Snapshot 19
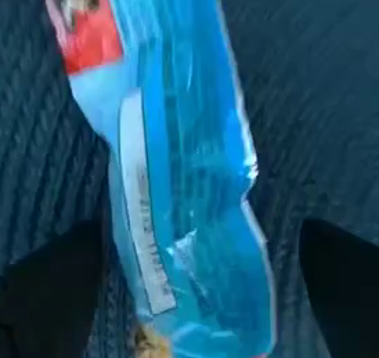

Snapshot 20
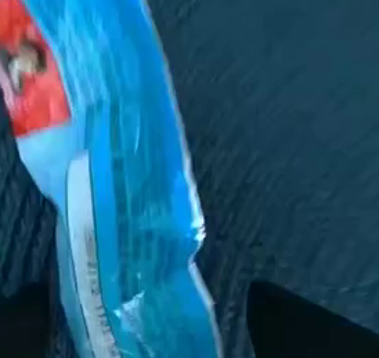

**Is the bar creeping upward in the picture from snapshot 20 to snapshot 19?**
yes

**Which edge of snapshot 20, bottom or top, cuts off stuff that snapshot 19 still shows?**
bottom

